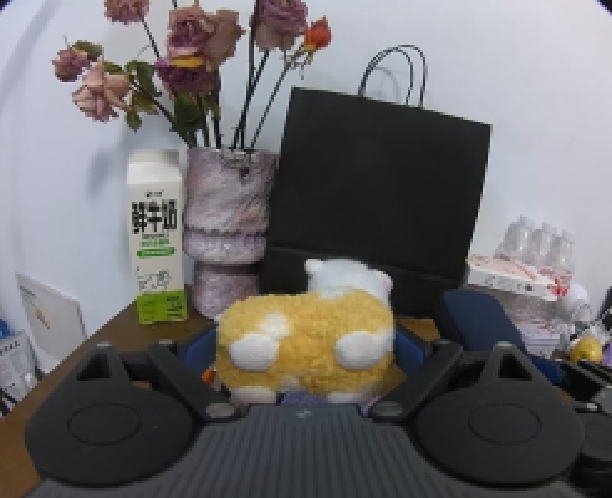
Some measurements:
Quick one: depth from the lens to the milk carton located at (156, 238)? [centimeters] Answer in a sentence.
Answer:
The image puts the milk carton located at (156, 238) at a depth of 32.7 centimeters.
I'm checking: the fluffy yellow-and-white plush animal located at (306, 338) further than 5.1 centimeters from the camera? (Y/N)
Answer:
Y.
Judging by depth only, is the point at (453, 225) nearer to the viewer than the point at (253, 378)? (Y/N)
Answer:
N.
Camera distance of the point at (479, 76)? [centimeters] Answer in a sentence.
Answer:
From the viewpoint of this photo, the point at (479, 76) is 33.7 centimeters away.
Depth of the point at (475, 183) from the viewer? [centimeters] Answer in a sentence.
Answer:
Seen from the camera, the point at (475, 183) lies at a depth of 28.7 centimeters.
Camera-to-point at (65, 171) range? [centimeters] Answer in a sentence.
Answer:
The image puts the point at (65, 171) at a depth of 48.4 centimeters.
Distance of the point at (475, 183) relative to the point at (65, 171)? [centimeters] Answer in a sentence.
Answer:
The point at (65, 171) and the point at (475, 183) are 81.0 centimeters apart.
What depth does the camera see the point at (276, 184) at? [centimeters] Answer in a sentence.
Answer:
The distance from the camera to the point at (276, 184) is 33.3 centimeters.
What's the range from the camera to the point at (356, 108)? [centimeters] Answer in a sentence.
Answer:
The estimated depth of the point at (356, 108) from the camera is 29.8 centimeters.
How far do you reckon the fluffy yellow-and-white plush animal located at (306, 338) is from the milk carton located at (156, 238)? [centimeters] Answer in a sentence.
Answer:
A straight line from the fluffy yellow-and-white plush animal located at (306, 338) to the milk carton located at (156, 238) would be 28.4 centimeters long.
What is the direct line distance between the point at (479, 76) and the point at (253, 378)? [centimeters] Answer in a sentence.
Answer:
The distance from the point at (479, 76) to the point at (253, 378) is 51.7 centimeters.
